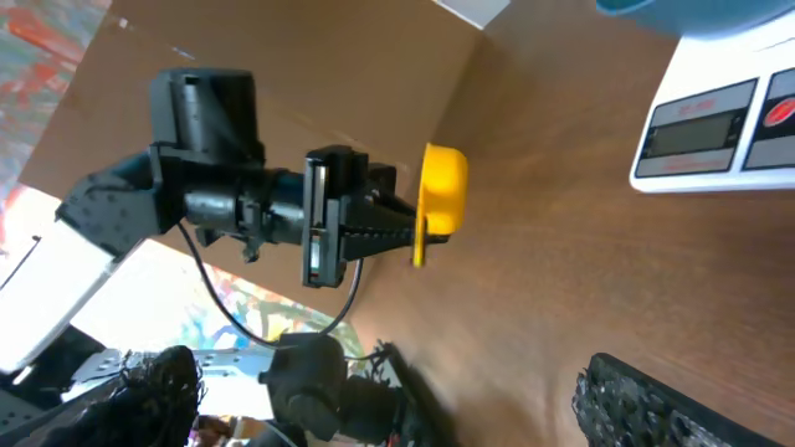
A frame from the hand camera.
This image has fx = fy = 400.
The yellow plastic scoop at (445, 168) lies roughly 0.18 metres from the fingertips.
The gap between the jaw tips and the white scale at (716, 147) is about 0.25 metres.
